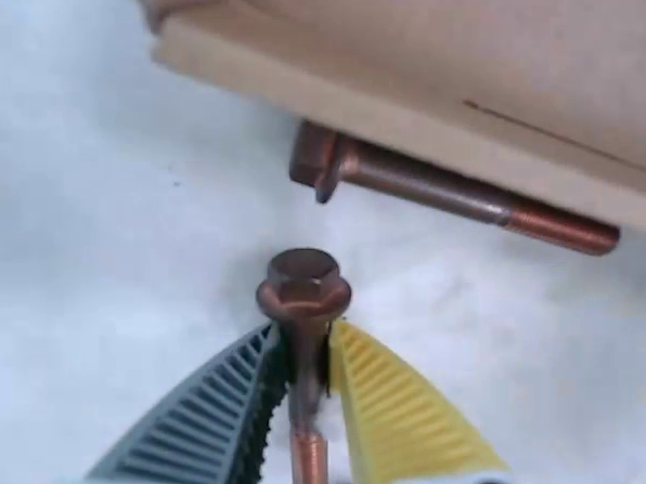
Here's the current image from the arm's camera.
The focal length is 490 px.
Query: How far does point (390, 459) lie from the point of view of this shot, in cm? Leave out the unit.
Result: 8
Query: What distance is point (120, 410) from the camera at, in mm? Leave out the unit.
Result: 146
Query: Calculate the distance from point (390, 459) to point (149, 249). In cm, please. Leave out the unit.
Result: 7
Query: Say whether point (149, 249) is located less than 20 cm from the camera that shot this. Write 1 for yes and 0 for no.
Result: 1
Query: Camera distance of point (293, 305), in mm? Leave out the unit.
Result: 109
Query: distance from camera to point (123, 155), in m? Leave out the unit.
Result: 0.11
